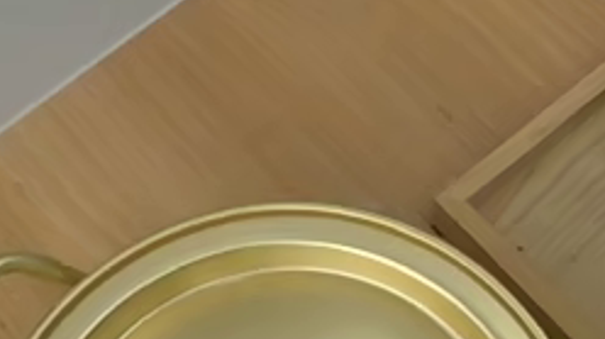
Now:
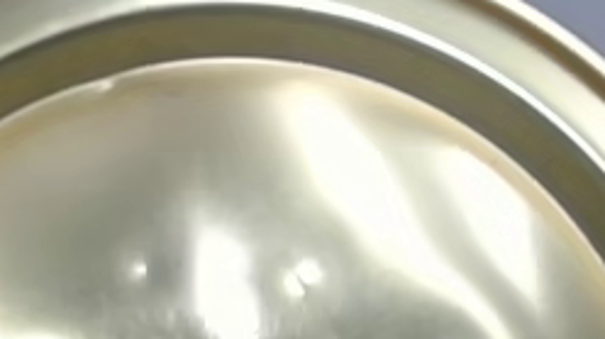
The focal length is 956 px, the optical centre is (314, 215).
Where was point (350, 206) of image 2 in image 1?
out of view
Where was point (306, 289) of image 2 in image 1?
out of view
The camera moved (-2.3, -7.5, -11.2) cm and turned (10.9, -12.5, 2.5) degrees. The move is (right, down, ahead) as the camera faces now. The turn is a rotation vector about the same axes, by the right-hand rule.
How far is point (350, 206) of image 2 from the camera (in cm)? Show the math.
In image 1: out of view, so can't triangulate
Estimated depth ≈ 16.1 cm
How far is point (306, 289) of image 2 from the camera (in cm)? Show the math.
In image 1: out of view, so can't triangulate
Estimated depth ≈ 15.8 cm
